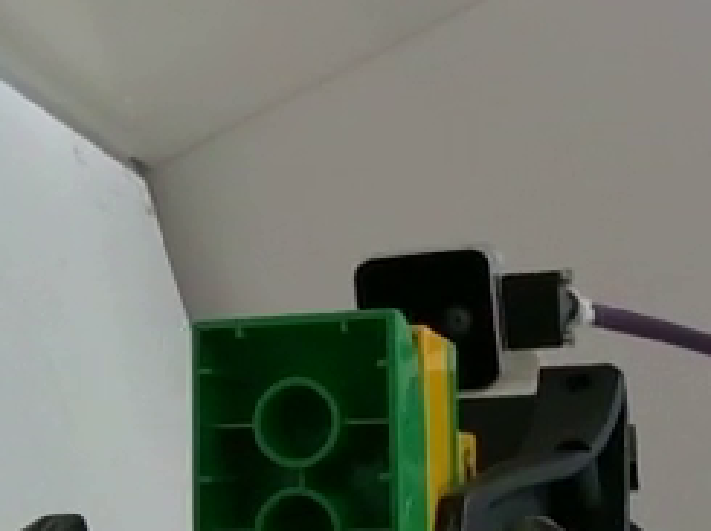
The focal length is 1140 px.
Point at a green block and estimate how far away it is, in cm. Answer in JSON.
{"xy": [311, 523], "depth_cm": 16.7}
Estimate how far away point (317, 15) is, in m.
0.858
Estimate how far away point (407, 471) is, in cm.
16.8
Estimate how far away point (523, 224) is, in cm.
87.1
